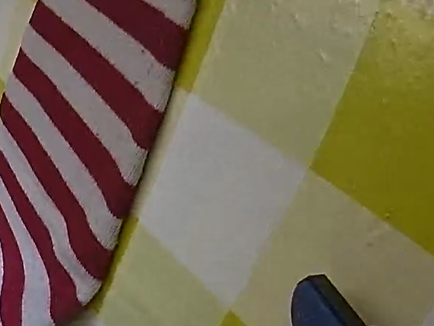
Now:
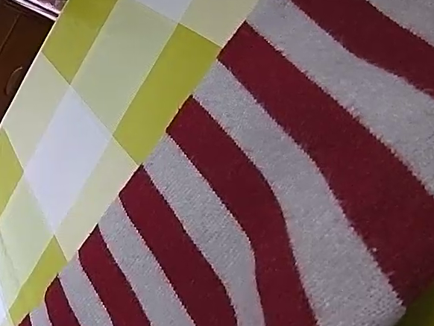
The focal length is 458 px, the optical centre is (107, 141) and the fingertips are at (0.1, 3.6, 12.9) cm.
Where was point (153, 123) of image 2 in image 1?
out of view
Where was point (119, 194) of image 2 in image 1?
[29, 22]
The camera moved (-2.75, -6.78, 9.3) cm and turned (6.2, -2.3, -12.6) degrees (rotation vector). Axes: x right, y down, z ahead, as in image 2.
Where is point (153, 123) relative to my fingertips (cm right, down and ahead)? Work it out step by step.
Same point in image 1: out of view, so can't triangulate
Depth by eye: about 16.8 cm
Right of the camera = (x - centre x) * depth / focal length = (153 - 107) * 16.8 / 458 = 1.7 cm
Down from the camera = (y - centre y) * depth / focal length = (123 - 141) * 16.8 / 458 = -0.7 cm
Offset = (right, down, depth) - fingertips = (1.7, -0.7, 16.8) - (0.1, 3.6, 12.9) = (1.6, -4.3, 3.9) cm
Would the fingertips close on that exact spot? no
